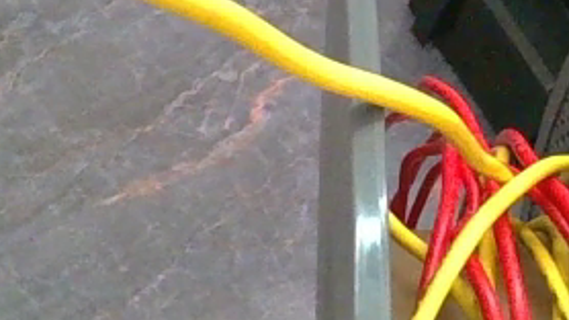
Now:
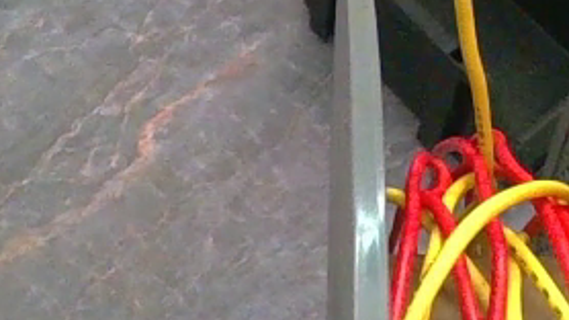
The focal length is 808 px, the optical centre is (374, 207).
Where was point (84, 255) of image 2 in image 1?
[196, 205]
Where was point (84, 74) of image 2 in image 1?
[207, 38]
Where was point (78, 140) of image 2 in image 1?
[198, 99]
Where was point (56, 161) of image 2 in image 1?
[176, 114]
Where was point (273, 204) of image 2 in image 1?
hidden
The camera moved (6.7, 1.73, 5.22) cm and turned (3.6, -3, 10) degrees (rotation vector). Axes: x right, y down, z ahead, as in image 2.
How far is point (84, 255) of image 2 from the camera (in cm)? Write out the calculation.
Same point in image 1: (196, 205)
Lens distortion: small
With the camera's turn undone = (196, 205) rotated by (-3.6, 3, -10) degrees = (246, 282)
Parallax in x = 246 − 84 = 162 px
Pixels from centre = 246 − 374 = -128 px
Depth = (focal length × move right − pixels from centre × move ahead) / parallax = (808 × 6.7 − (-128) × 5.22) / 162 = (5413.6 − (-668.16)) / 162 = 6081.76 / 162 = 37.5 cm
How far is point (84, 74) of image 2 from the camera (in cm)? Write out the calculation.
Same point in image 1: (207, 38)
Lens distortion: small
With the camera's turn undone = (207, 38) rotated by (-3.6, 3, -10) degrees = (230, 119)
Parallax in x = 230 − 84 = 146 px
Pixels from centre = 230 − 374 = -144 px
Depth = (focal length × move right − pixels from centre × move ahead) / parallax = (808 × 6.7 − (-144) × 5.22) / 146 = (5413.6 − (-751.68)) / 146 = 6165.28 / 146 = 42.2 cm
